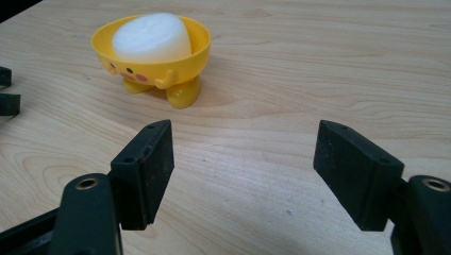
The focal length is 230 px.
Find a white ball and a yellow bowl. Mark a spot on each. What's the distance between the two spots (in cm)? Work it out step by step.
White ball: pixel (151, 39), depth ≈ 18.4 cm
Yellow bowl: pixel (172, 75), depth ≈ 18.1 cm
Offset in the image plane ≈ 3.4 cm
Depth offset = 18.4 - 18.1 = 0.3 cm
Total distance = √(offset in the image plane² + depth offset²) = √(3.4² + 0.3²) = 3.4 cm
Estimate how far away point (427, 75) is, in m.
0.20
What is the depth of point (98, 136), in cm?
21.2
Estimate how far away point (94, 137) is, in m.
0.21
